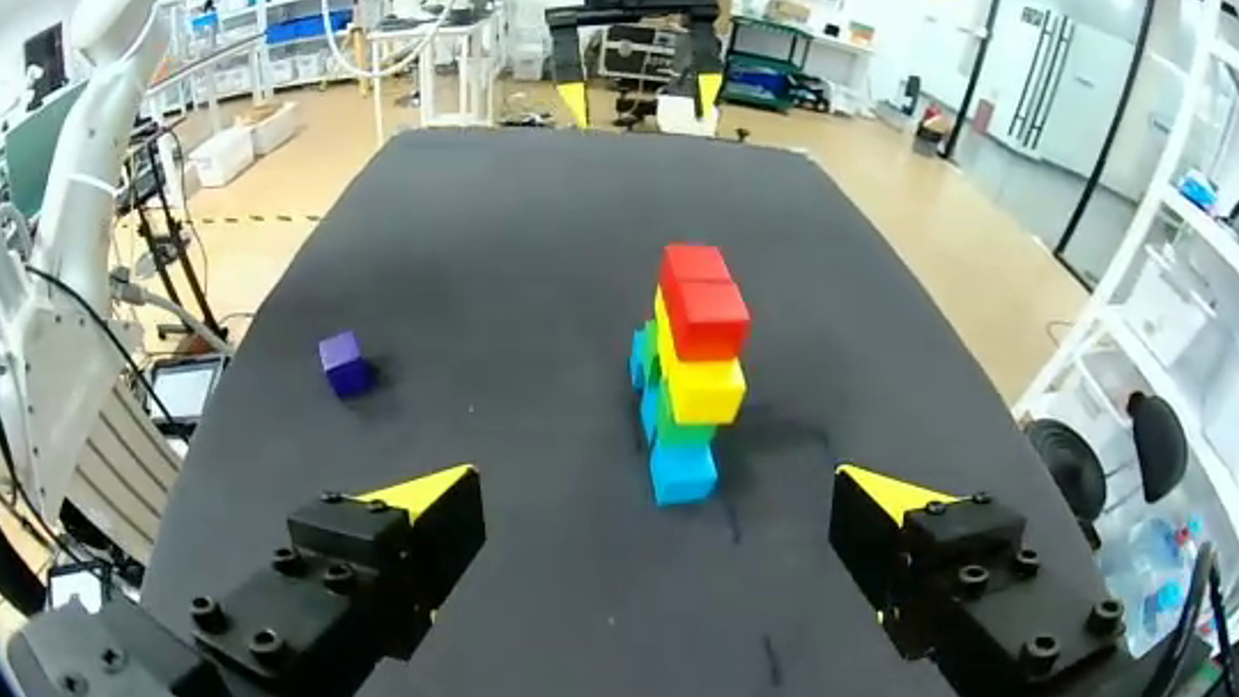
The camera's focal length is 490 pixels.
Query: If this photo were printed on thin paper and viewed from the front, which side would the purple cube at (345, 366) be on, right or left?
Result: left
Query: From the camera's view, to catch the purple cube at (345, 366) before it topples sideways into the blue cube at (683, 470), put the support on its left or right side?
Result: right
